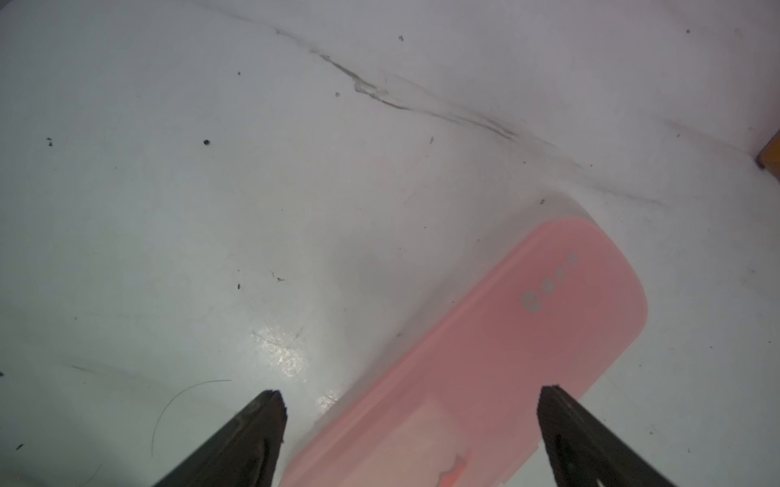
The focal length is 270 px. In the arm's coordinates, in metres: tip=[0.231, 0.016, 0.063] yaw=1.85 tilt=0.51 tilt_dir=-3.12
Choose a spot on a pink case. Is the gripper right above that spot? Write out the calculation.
Pink case: pixel (443, 427)
Spot straight below the gripper: (387, 347)
Gap right in the image ≈ 0.029 m
Gap up in the image ≈ -0.041 m
Image right, in the arm's axes = (cos(yaw), sin(yaw)) = (cos(1.85), sin(1.85)) = (-0.276, 0.961)
Image up, in the arm's axes = (-sin(yaw), cos(yaw)) = (-0.961, -0.276)
Move = gap right * image right + gap up * image up = 0.029 * (-0.276, 0.961) + (-0.041) * (-0.961, -0.276) = (0.031, 0.039) m
New position = tip + move = (0.231, 0.016) + (0.031, 0.039) = (0.262, 0.055) m
Length of the move = sqrt(0.031^2 + 0.039^2) = 0.050 m
Lined up (within 0.02 m)? 0.050 >= 0.02, so no
